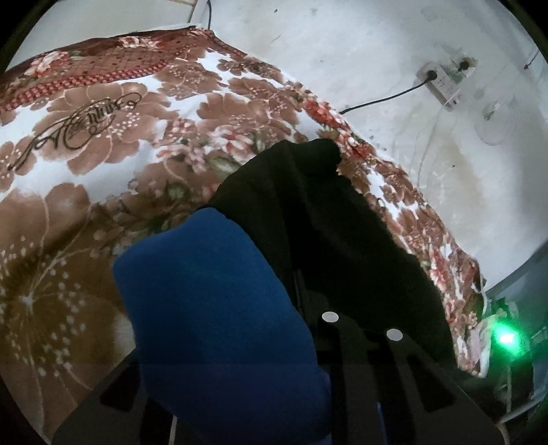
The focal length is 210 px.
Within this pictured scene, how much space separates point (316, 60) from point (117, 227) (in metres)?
0.754

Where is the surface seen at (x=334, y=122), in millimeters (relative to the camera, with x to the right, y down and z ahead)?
(179, -329, 591)

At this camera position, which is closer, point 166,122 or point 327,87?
point 166,122

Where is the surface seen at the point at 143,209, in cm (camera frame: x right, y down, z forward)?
(-11.6, -1.5, 15.6)

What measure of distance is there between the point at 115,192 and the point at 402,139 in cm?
80.9

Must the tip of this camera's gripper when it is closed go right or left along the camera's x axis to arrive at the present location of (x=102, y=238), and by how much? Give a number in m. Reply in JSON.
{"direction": "left", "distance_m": 0.134}

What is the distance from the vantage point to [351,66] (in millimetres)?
529

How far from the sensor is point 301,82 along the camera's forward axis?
615 millimetres

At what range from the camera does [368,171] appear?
594 millimetres

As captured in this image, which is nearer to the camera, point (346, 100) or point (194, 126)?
point (194, 126)

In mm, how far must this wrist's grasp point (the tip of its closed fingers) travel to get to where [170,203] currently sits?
120

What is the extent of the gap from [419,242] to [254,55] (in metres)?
0.866

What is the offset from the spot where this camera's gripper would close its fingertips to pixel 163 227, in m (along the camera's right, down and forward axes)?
(-0.096, -0.034, 0.029)

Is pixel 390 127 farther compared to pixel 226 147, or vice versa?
pixel 390 127

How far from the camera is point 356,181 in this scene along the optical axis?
0.516 metres

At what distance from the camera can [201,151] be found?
0.237m

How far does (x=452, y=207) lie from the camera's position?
66.9 centimetres

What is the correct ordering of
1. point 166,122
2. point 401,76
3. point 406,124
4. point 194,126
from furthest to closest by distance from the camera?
1. point 406,124
2. point 401,76
3. point 194,126
4. point 166,122

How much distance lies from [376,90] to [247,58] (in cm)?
44.9

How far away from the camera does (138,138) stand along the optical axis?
0.188 metres

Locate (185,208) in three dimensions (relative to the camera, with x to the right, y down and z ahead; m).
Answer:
(-0.085, -0.016, 0.180)

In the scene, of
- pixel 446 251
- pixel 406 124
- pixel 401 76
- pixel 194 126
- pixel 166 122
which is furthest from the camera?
pixel 446 251

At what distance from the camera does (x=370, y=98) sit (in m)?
0.576

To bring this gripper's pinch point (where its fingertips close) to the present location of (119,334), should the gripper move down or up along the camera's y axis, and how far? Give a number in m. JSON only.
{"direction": "down", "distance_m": 0.036}

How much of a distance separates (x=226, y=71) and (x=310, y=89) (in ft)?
1.045

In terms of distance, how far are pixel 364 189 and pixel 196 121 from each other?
44.1 centimetres

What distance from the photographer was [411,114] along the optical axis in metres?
0.552
